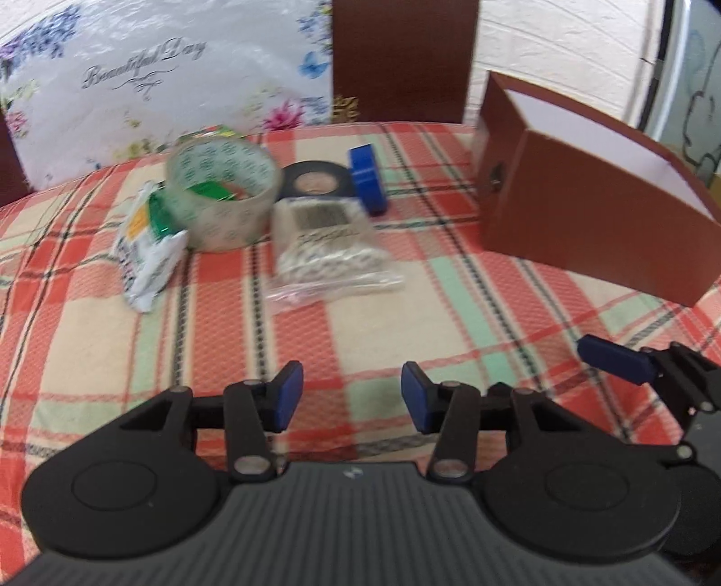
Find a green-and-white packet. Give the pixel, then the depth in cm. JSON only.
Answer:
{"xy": [147, 245], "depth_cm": 17.4}

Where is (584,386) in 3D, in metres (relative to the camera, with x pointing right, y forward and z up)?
(0.141, 0.160, -0.058)

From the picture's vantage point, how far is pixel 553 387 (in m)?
0.16

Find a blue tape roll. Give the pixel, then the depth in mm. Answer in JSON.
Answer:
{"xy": [367, 178], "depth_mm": 228}

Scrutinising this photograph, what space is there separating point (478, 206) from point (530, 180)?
90 mm

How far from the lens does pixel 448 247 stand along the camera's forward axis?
0.780 feet

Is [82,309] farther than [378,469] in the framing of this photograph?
Yes

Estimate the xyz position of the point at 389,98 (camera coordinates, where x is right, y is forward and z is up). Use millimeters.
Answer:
(51, 390, 252)

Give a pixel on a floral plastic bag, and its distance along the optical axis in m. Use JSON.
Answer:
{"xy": [157, 85], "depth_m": 0.294}

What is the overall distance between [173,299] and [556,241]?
0.877 ft

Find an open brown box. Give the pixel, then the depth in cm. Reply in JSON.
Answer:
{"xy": [590, 216], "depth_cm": 18.6}

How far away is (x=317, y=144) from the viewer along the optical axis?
33.4cm

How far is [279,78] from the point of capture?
1.107 feet

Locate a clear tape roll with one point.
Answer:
(223, 192)

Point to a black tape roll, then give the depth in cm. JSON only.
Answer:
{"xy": [315, 180], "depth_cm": 26.3}

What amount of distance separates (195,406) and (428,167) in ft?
1.00

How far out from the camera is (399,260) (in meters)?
0.23

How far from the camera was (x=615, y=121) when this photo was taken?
25.5 centimetres

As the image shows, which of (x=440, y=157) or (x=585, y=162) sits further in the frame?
(x=440, y=157)

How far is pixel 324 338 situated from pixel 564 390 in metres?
0.14

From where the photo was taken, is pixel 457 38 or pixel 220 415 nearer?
pixel 220 415

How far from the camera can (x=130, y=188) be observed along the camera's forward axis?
0.909 ft

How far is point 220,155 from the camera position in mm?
236
